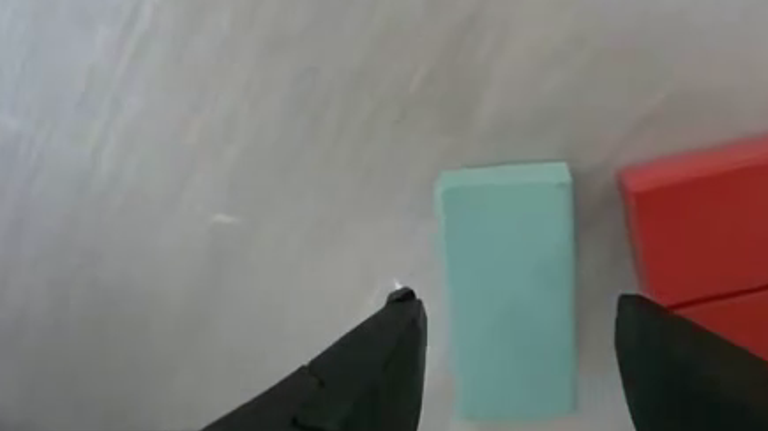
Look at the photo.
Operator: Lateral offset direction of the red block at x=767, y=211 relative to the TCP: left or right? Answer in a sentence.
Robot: The side of the gripper that the red block at x=767, y=211 is on is the right.
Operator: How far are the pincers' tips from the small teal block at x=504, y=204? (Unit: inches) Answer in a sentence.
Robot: The distance separating the small teal block at x=504, y=204 from the fingertips is 1.0 in.
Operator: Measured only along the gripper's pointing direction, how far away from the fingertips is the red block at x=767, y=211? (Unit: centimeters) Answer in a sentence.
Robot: Looking down the gripper's axis, the fingertips are behind the red block at x=767, y=211 by 2.2 cm.
